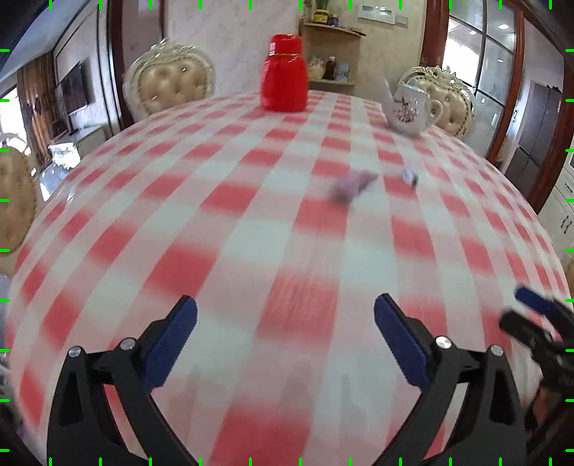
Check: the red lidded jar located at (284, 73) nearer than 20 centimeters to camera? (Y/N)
N.
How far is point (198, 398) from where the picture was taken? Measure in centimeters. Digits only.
11.2
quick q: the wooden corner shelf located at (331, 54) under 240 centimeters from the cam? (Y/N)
Y.
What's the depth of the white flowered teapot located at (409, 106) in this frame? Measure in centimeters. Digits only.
44.6
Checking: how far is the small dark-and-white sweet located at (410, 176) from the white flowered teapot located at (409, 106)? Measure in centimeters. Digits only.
28.8
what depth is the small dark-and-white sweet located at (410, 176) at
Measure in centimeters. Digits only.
33.3
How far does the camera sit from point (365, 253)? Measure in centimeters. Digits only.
20.9
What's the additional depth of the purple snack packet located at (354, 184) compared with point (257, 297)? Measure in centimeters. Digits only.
9.5
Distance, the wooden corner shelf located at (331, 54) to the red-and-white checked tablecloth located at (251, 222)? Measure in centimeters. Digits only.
140.5
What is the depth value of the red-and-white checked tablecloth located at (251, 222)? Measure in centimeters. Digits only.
23.2
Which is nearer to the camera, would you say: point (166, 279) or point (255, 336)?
point (255, 336)
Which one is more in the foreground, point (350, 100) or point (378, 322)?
point (378, 322)
